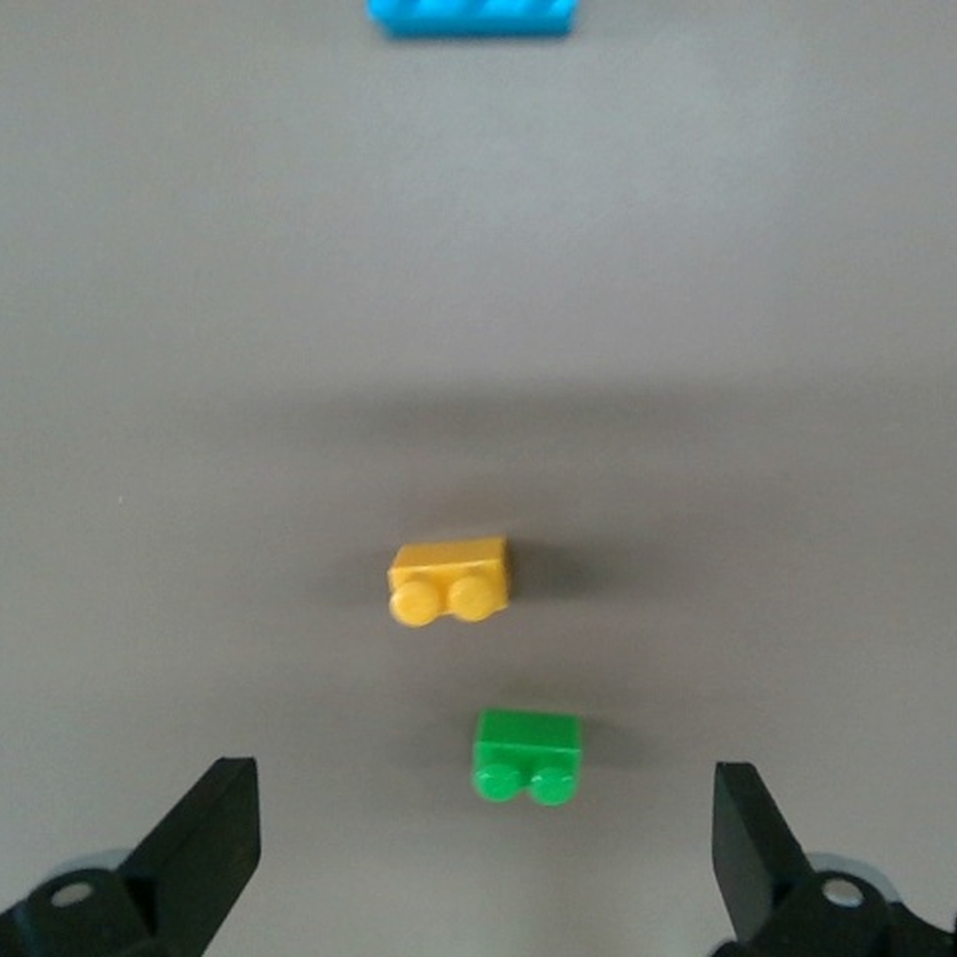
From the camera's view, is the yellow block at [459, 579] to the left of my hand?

Yes

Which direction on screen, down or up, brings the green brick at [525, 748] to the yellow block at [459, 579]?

up

